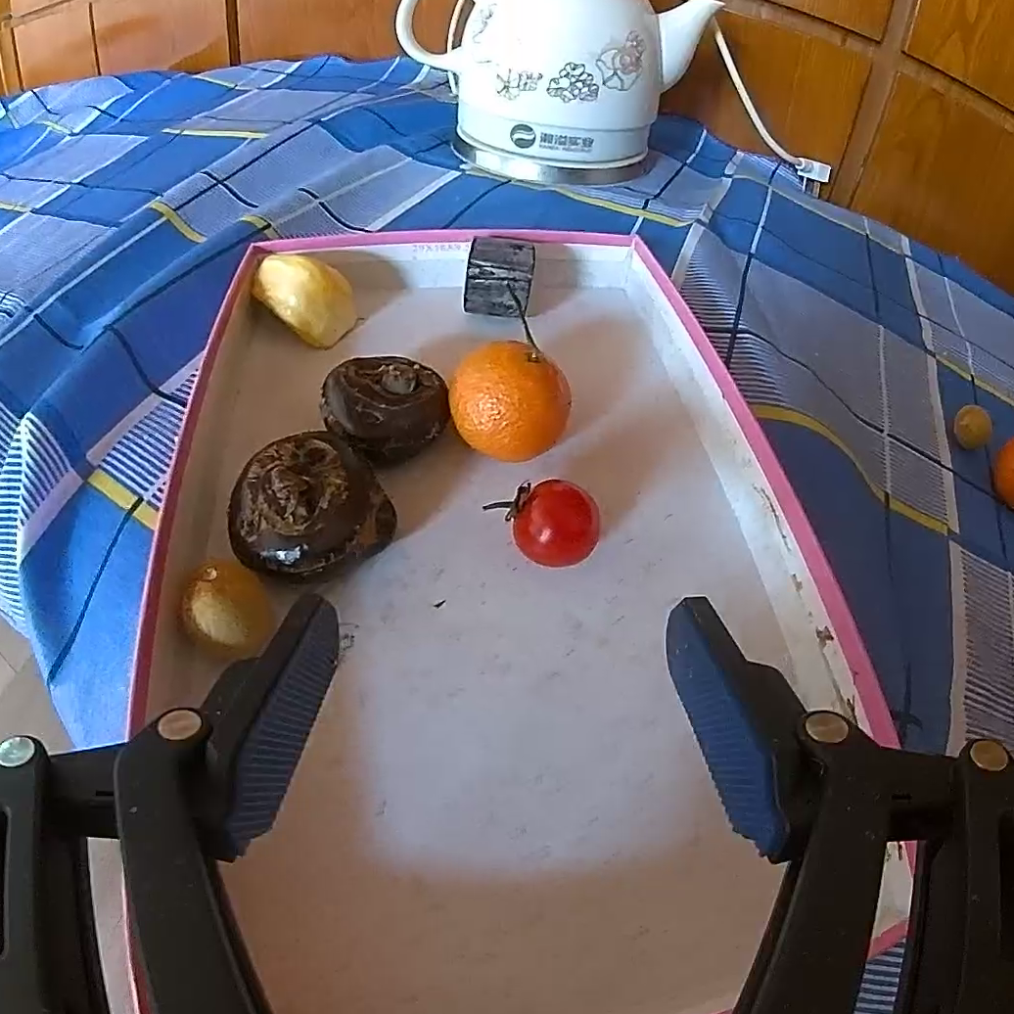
Query: Edge to edge, how wide is the dark cube at 500,275? Roughly is fine. Spell it out.
Result: three centimetres
Query: Determine whether the pink-rimmed white tray at 712,357 or the small yellow fruit at 224,610 is closer to the camera.
Result: the small yellow fruit
Query: Does a 6 centimetres opening suffice to grasp the red tomato at 555,523 across its width? True or false?
Result: true
Query: Find the depth of the white electric kettle at 555,55. Roughly is fine. Spell it out.
Result: thirty-three centimetres
Query: How far off is the dark cube at 500,275 from whoever took this picture? Roughly is fine. Spell it out.
Result: twenty-five centimetres
